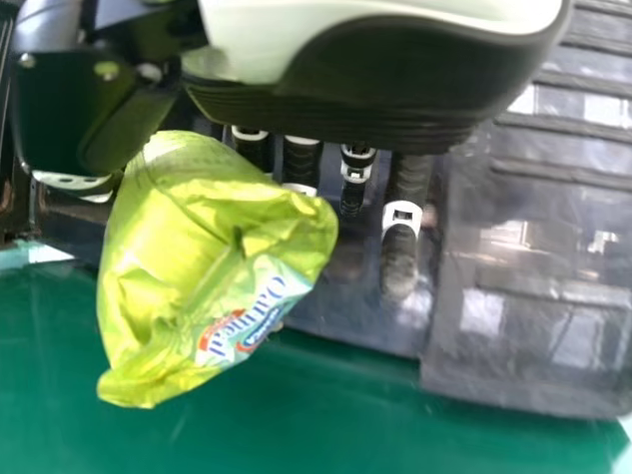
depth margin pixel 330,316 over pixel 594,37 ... 8.9 cm
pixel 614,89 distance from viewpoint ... 11.1 cm
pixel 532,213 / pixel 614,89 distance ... 6.6 cm
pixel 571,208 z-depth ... 12.7 cm
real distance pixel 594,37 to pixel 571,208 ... 7.5 cm
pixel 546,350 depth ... 13.6 cm
